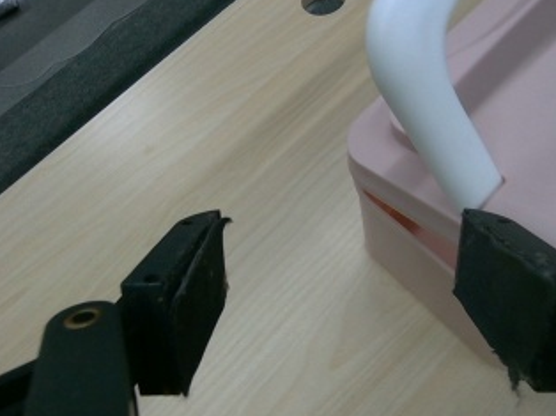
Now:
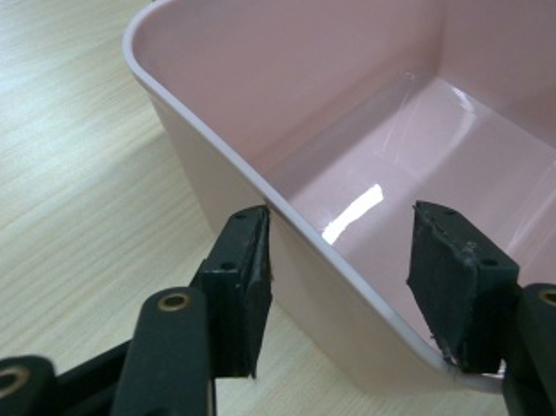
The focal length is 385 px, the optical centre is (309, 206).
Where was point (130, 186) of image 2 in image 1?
[303, 224]
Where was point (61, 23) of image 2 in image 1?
[213, 79]
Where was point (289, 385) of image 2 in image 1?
[447, 370]
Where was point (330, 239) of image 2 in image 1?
hidden
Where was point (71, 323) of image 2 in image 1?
[288, 328]
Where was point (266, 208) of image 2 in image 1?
on the gripper
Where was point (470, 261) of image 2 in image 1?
on the gripper
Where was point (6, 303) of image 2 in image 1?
[241, 316]
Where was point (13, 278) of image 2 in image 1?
[241, 298]
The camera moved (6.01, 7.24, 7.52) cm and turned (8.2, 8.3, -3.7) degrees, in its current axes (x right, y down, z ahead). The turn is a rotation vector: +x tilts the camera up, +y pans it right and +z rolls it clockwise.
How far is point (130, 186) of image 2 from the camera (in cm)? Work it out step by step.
Same point in image 1: (303, 224)
Lens distortion: small
With the camera's turn undone = (303, 224) rotated by (-8.2, -8.3, 3.7) degrees = (243, 278)
Shift in x = 243 - 130 = 113 px
Pixels from centre = 243 - 309 = -66 px
Depth = (focal length * move right - pixels from centre * move ahead) / shift = (385 * 6.01 - (-66) * 7.52) / 113 = (2313.85 - (-496.32)) / 113 = 2810.17 / 113 = 24.9 cm
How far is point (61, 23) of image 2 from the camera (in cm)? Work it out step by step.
Same point in image 1: (213, 79)
Lens distortion: small
With the camera's turn undone = (213, 79) rotated by (-8.2, -8.3, 3.7) degrees = (163, 126)
Shift in y = 126 - 23 = 103 px
Pixels from centre = 126 - 206 = -80 px
Depth = (focal length * move down - pixels from centre * move ahead) / shift = (385 * 7.24 - (-80) * 7.52) / 103 = (2787.4 - (-601.6)) / 103 = 3389 / 103 = 32.9 cm
